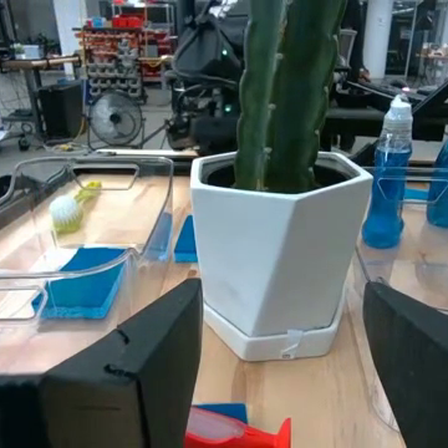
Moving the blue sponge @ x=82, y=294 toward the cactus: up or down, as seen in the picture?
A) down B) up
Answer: B) up
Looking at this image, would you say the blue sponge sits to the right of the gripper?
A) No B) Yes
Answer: A) No
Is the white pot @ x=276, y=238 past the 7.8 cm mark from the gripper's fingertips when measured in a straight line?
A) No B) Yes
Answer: B) Yes
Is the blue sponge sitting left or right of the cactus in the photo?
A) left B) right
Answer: A) left
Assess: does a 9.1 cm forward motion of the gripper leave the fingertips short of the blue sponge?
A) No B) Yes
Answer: B) Yes
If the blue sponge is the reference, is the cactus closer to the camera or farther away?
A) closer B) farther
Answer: A) closer
